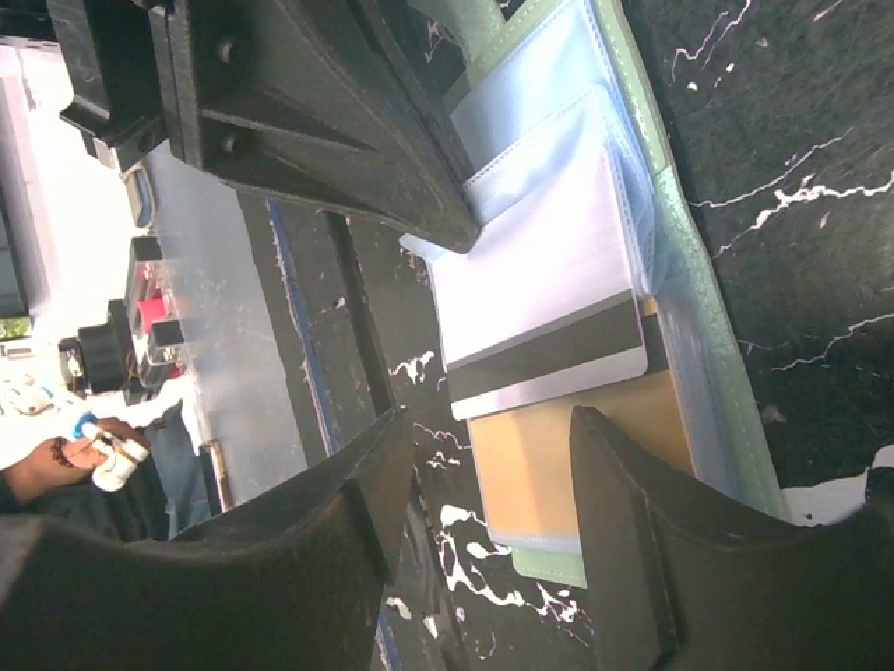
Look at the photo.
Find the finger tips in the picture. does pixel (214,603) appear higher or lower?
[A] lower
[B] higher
[A] lower

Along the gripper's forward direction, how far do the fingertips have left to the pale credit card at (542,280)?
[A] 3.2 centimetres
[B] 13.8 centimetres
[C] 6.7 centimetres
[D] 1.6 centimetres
[A] 3.2 centimetres

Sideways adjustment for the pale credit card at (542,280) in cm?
1.3 centimetres right

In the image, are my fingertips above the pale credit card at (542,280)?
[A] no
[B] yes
[A] no

